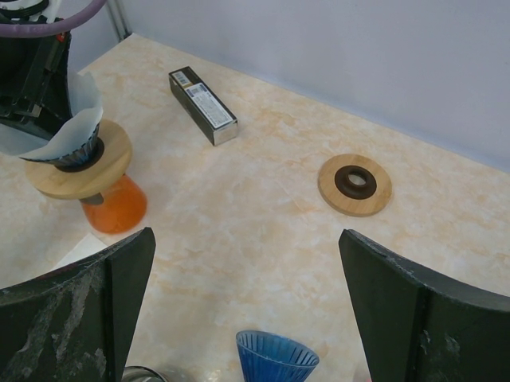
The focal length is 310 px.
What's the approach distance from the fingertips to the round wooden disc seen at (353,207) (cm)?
21.7 cm.

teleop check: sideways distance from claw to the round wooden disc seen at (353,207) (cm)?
Right by 15.9 cm.

